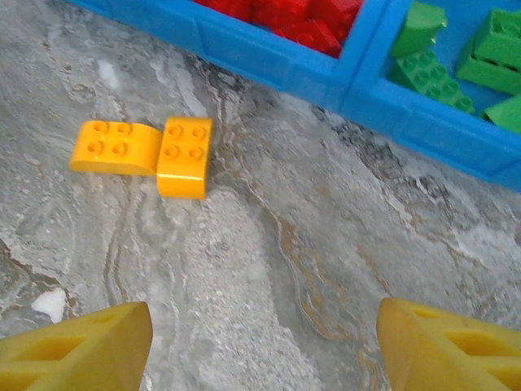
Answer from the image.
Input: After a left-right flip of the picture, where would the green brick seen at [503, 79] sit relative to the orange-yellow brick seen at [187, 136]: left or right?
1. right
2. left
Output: 2. left
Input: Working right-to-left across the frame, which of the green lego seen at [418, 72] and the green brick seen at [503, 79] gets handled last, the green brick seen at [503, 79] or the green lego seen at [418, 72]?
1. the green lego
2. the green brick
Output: 1. the green lego
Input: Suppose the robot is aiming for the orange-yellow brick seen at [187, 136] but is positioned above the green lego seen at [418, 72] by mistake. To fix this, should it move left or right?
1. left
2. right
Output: 1. left
